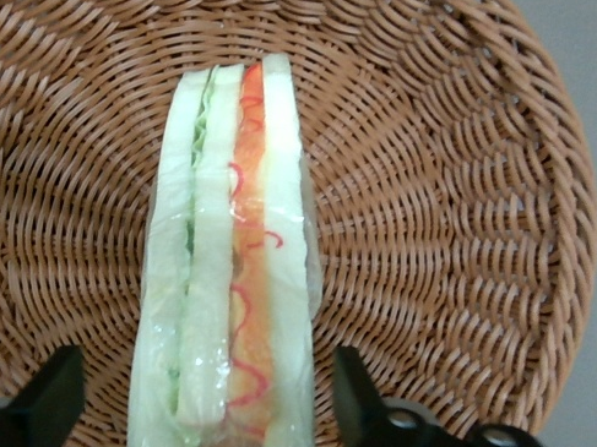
Distance from the fingertips to the sandwich @ (227,299): 2 in.
